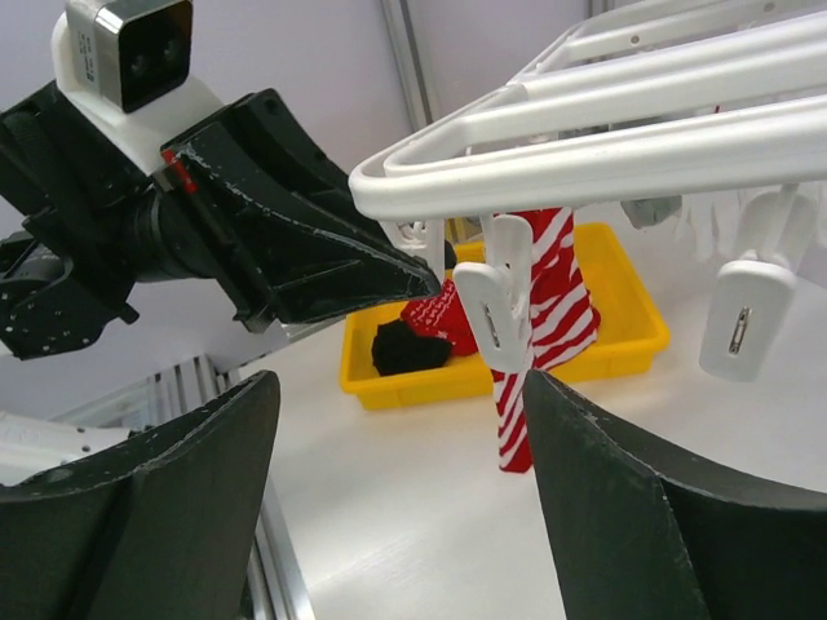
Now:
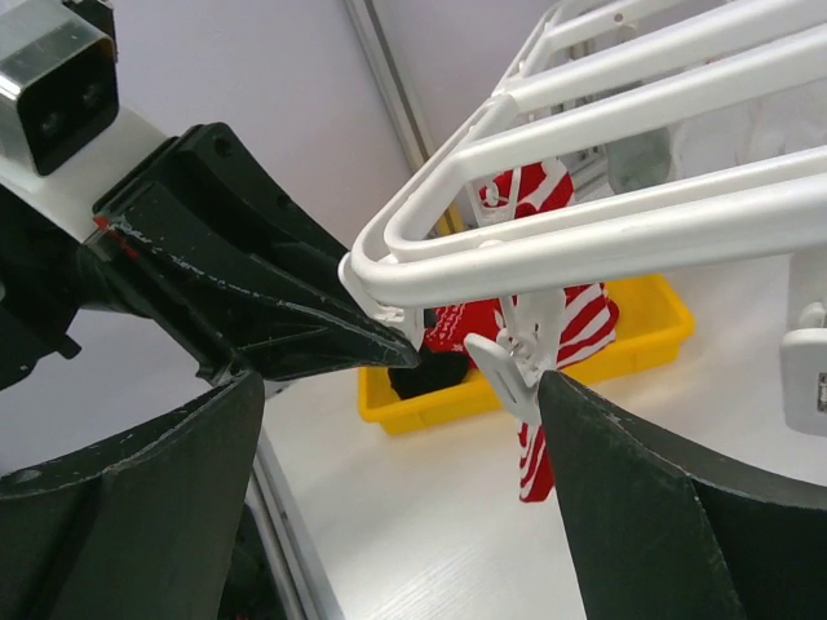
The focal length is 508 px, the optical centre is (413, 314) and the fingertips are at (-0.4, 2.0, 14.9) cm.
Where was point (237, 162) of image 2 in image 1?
[282, 120]
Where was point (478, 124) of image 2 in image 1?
[488, 102]
